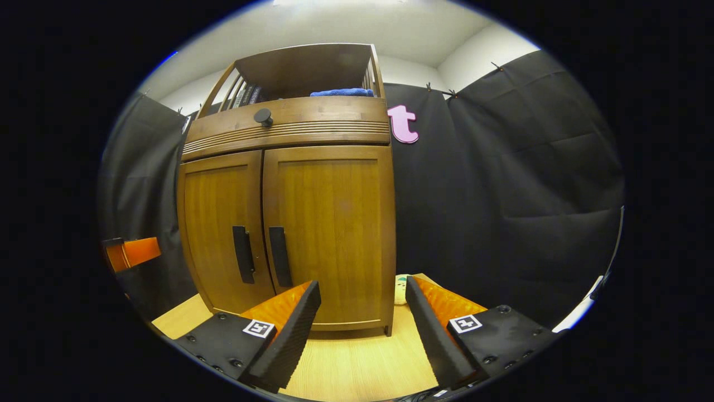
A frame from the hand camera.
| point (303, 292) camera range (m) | 0.12 |
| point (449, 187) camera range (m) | 1.07 |
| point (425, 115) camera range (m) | 1.08 |
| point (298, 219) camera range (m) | 0.37 |
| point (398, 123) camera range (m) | 1.06 |
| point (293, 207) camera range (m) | 0.36 |
